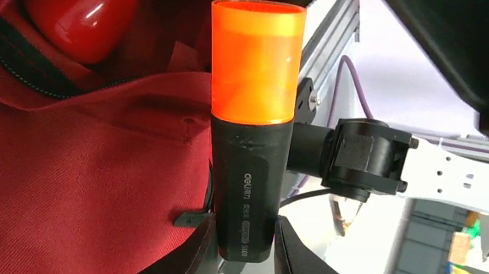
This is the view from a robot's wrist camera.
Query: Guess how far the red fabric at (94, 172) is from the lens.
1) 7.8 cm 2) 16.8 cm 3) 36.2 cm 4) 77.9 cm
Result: 2
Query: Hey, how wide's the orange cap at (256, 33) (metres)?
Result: 0.026 m
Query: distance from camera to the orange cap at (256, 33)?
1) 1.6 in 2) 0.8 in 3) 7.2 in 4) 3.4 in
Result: 4
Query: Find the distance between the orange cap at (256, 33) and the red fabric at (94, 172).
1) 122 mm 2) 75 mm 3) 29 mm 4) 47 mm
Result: 1
